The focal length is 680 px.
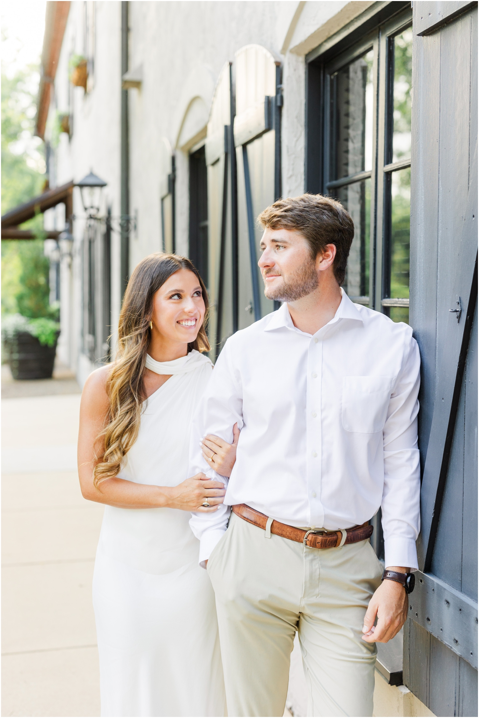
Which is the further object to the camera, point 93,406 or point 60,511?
point 60,511

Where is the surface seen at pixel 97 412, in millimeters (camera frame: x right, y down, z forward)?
(-468, 175, 2230)

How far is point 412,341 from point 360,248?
4.59 feet

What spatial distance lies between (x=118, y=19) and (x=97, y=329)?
4637mm

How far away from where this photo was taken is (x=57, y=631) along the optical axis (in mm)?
3490

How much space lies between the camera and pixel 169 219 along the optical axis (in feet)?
19.7

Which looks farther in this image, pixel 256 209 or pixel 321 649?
pixel 256 209

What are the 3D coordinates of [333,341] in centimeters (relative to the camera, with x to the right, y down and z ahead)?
(26, -5, 189)

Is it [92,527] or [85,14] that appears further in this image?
[85,14]

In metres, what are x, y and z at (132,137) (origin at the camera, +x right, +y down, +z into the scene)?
(-1.27, -2.64, 8.05)

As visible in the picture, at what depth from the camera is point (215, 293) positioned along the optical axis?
14.9 ft

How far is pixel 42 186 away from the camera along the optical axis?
23.1 metres

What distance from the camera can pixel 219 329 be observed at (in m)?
4.51

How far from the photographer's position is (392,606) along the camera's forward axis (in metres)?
1.79

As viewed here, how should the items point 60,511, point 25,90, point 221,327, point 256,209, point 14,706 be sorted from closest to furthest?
point 14,706 < point 256,209 < point 221,327 < point 60,511 < point 25,90

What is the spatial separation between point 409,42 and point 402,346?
3.90m

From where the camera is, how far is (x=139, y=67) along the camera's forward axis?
7148 mm

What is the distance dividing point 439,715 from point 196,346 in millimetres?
1430

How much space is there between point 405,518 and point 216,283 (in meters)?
2.86

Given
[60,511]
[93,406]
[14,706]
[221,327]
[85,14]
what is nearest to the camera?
[93,406]

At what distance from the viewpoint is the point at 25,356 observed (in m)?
14.1

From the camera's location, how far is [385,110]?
266 cm

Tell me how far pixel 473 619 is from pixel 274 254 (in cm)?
108
